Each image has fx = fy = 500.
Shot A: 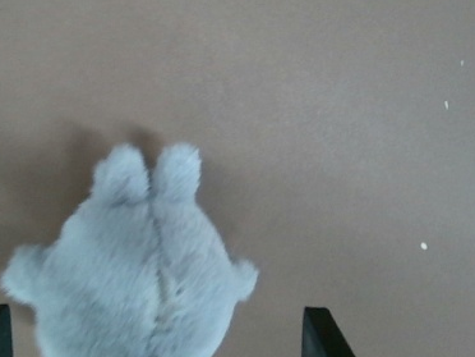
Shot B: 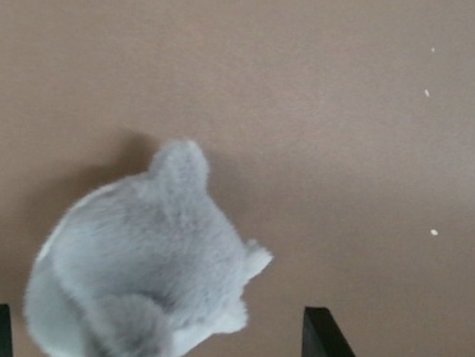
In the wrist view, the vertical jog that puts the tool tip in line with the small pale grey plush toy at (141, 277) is 0.012 metres up.
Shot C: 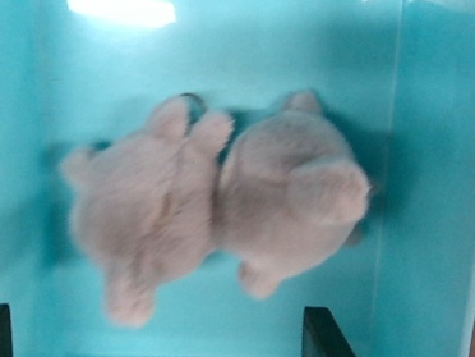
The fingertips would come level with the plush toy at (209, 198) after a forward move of 0.102 metres.
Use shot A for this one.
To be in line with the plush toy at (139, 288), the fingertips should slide 0.009 metres to the left.
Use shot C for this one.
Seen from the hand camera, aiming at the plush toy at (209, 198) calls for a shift up.
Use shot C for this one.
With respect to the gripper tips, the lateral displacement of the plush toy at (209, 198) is 0.022 metres to the right.
